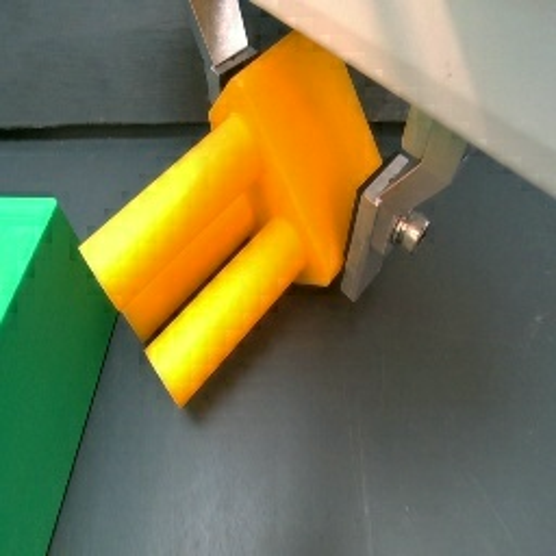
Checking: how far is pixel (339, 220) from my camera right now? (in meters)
0.127 m

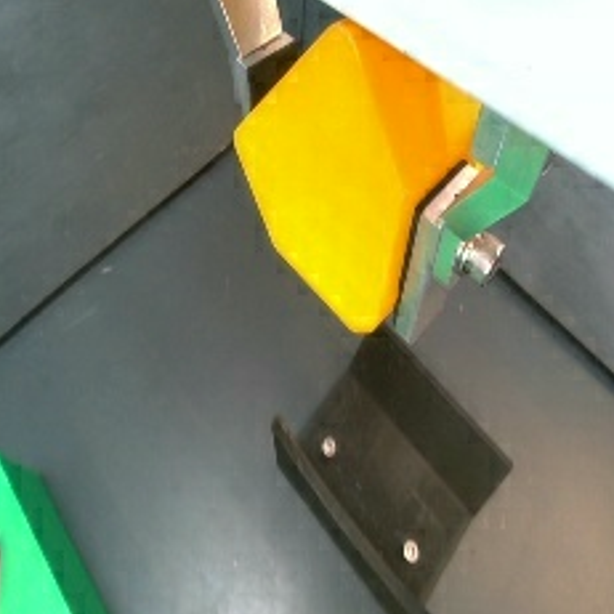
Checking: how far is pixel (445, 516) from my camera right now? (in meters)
0.285 m

